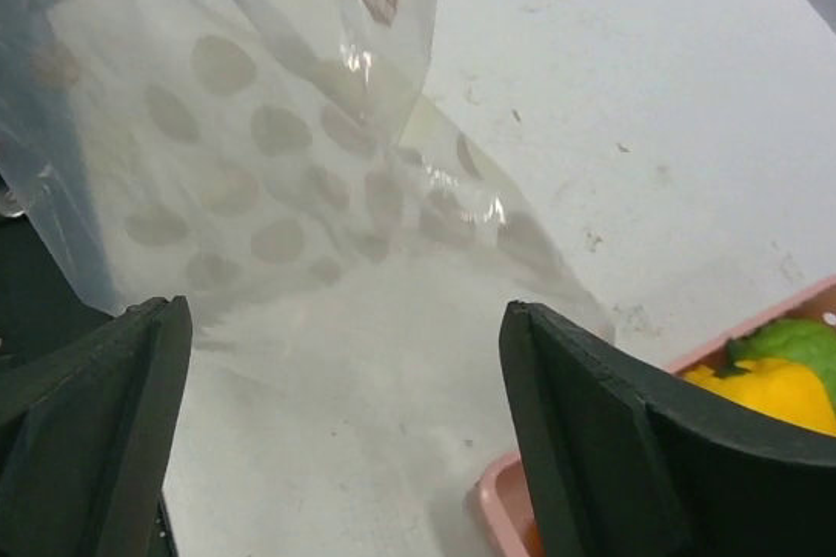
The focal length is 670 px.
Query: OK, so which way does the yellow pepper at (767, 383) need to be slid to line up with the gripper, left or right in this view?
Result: left
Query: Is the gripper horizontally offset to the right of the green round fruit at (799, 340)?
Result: no
